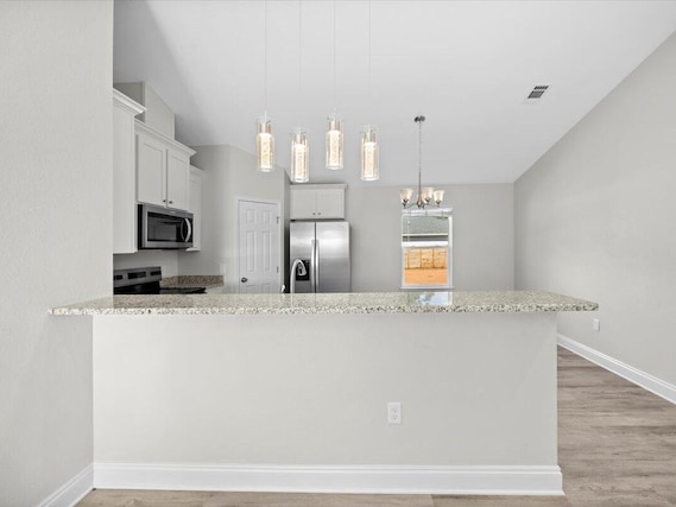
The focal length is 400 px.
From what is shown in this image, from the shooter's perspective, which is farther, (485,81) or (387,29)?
(485,81)

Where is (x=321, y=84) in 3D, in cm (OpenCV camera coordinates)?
(-14, -150, 353)

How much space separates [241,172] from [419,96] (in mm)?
2179

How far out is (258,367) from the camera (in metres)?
1.99

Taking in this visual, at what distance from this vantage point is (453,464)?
1.92 m

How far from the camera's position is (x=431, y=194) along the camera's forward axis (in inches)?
158

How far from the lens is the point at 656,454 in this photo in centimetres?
222

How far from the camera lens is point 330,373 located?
6.45 ft

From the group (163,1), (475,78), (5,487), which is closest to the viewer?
(5,487)

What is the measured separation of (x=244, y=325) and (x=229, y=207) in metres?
2.73

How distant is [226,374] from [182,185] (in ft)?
7.66

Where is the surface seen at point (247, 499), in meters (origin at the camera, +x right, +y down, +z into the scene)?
(-0.43, 1.17, 1.91)

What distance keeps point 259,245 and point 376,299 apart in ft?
10.6

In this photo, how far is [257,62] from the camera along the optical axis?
324 cm

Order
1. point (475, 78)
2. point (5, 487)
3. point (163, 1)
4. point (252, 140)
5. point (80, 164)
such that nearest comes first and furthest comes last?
point (5, 487) → point (80, 164) → point (163, 1) → point (475, 78) → point (252, 140)

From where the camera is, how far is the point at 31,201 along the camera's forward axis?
5.43 feet

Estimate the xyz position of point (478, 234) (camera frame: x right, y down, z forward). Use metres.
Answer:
(2.16, -0.29, 6.02)

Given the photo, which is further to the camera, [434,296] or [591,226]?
[591,226]

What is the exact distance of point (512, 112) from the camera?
4.03m

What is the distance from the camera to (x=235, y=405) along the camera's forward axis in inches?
78.7

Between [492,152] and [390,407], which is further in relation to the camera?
[492,152]

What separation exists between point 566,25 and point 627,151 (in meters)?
1.33

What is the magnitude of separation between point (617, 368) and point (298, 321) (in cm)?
336
